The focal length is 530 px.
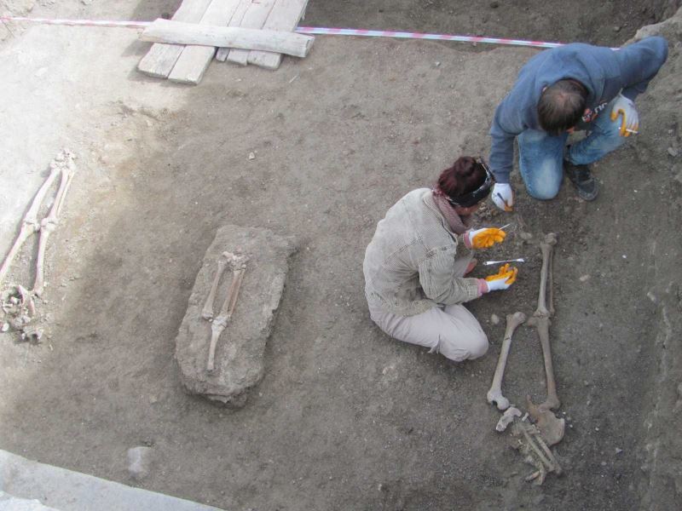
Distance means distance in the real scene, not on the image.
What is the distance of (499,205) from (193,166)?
9.40 ft

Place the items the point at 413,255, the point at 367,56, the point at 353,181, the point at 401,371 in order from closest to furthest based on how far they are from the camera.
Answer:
the point at 413,255, the point at 401,371, the point at 353,181, the point at 367,56

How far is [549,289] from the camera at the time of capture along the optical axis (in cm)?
373

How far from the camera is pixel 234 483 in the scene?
3453 mm

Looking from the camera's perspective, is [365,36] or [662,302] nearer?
[662,302]

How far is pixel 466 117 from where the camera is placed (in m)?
4.82

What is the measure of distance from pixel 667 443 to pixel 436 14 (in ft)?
17.4

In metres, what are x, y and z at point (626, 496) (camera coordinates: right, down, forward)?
(1.66, 1.41, 3.07)

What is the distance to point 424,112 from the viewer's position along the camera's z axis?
4.98 metres

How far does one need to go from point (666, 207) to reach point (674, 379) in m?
1.31

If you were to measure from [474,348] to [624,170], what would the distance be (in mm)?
1899

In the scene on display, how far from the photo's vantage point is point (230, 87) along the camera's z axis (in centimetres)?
561

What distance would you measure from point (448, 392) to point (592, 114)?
2091mm

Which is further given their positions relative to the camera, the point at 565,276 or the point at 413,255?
the point at 565,276

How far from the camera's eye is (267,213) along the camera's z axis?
182 inches

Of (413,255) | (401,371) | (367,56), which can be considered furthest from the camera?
(367,56)

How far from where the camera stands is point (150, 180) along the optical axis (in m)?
5.05

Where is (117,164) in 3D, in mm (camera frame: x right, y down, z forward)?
(-2199, -892, 5184)

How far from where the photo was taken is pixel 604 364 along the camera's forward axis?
346 cm

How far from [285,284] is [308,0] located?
397 centimetres

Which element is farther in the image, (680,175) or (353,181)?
(353,181)

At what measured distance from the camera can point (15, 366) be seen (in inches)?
163

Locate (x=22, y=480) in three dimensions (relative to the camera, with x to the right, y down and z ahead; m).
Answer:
(-2.02, 1.43, 3.34)
